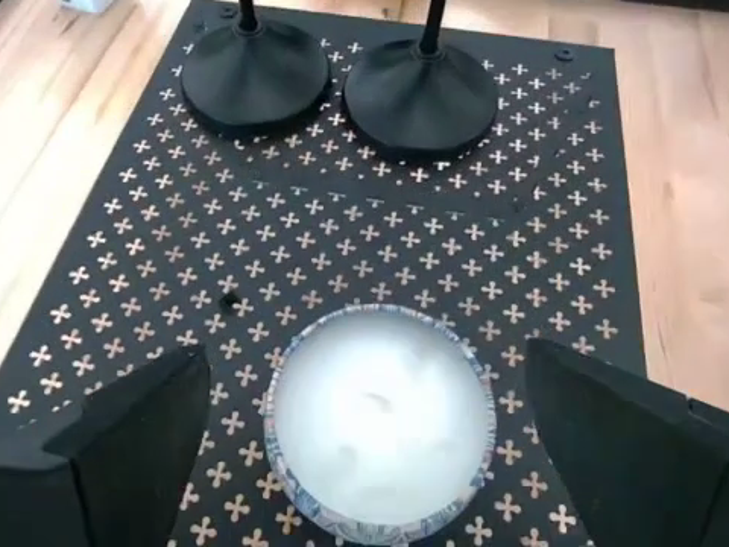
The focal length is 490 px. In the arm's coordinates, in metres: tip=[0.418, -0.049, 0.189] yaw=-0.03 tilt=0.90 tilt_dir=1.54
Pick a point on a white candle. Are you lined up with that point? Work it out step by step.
White candle: pixel (375, 418)
Going straight down, the gripper lands at: (364, 405)
Error right in the picture: about 0.003 m
Error up in the picture: about -0.004 m
Picture right, in the arm's axes = (cos(yaw), sin(yaw)) = (cos(-0.03), sin(-0.03)) = (1.000, -0.030)
Picture up, in the arm's axes = (-sin(yaw), cos(yaw)) = (0.030, 1.000)
Move = error right * picture right + error up * picture up = 0.003 * (1.000, -0.030) + (-0.004) * (0.030, 1.000) = (0.003, -0.004) m
Goal = tip + move = (0.418, -0.049) + (0.003, -0.004) = (0.421, -0.053) m
Distance to move = sqrt(0.003^2 + (-0.004)^2) = 0.005 m
Lined up (within 0.02 m)? 0.005 < 0.02, so yes
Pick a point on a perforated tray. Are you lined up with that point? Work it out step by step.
Perforated tray: pixel (142, 228)
Going straight down, the gripper lands at: (364, 405)
Error right in the picture: about -0.083 m
Error up in the picture: about 0.077 m
Picture right, in the arm's axes = (cos(yaw), sin(yaw)) = (cos(-0.03), sin(-0.03)) = (1.000, -0.030)
Picture up, in the arm's axes = (-sin(yaw), cos(yaw)) = (0.030, 1.000)
Move = error right * picture right + error up * picture up = -0.083 * (1.000, -0.030) + 0.077 * (0.030, 1.000) = (-0.081, 0.079) m
Goal = tip + move = (0.418, -0.049) + (-0.081, 0.079) = (0.337, 0.030) m
Distance to move = sqrt((-0.081)^2 + 0.079^2) = 0.113 m
Lined up (within 0.02 m)? 0.113 >= 0.02, so no
